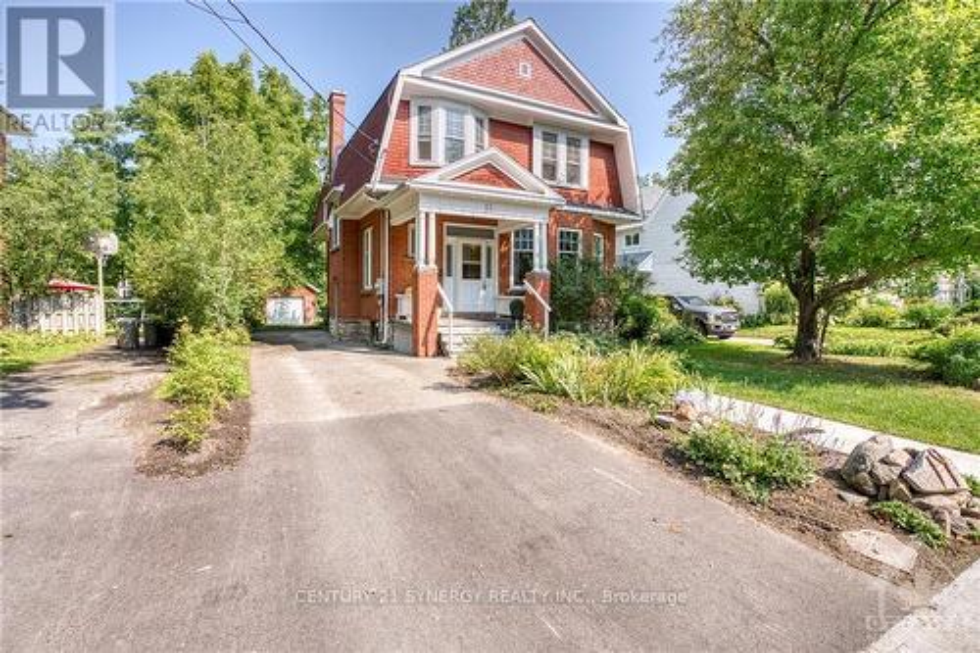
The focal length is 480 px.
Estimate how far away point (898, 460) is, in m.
4.21
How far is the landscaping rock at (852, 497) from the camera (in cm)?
408.6
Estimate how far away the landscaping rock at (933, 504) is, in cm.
387.1
